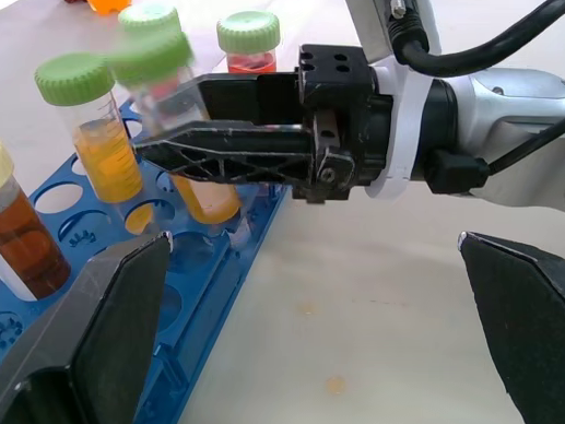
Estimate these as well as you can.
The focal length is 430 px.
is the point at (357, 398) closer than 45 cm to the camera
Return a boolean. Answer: True
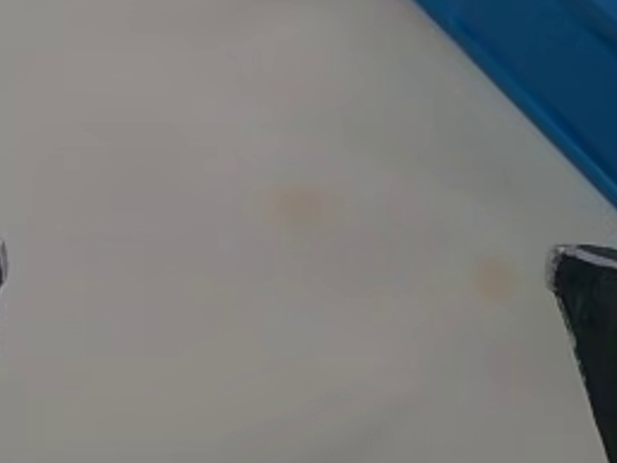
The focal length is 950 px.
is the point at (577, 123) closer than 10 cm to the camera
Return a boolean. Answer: False
